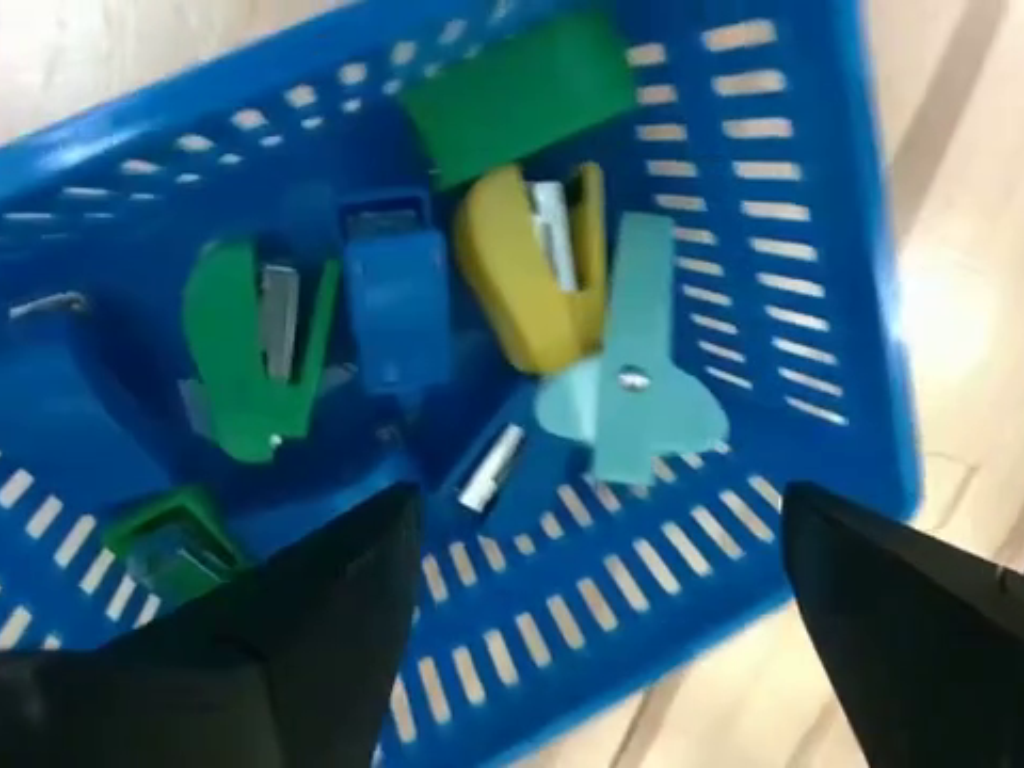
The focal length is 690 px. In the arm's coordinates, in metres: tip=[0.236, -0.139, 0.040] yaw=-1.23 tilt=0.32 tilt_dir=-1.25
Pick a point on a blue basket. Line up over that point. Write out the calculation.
Blue basket: at (491, 421)
Going straight down, the gripper lands at: (590, 489)
Gap right in the image ≈ -0.009 m
Gap up in the image ≈ -0.001 m
Image right, in the arm's axes = (cos(yaw), sin(yaw)) = (cos(-1.23), sin(-1.23)) = (0.334, -0.942)
Image up, in the arm's axes = (-sin(yaw), cos(yaw)) = (0.942, 0.334)
Move = gap right × image right + gap up × image up = -0.009 × (0.334, -0.942) + (-0.001) × (0.942, 0.334) = (-0.004, 0.008) m
New position = tip + move = (0.236, -0.139) + (-0.004, 0.008) = (0.232, -0.131) m
Distance to move = √((-0.004)² + 0.008²) = 0.009 m
Lined up already (within 0.02 m)? 0.009 < 0.02, so yes
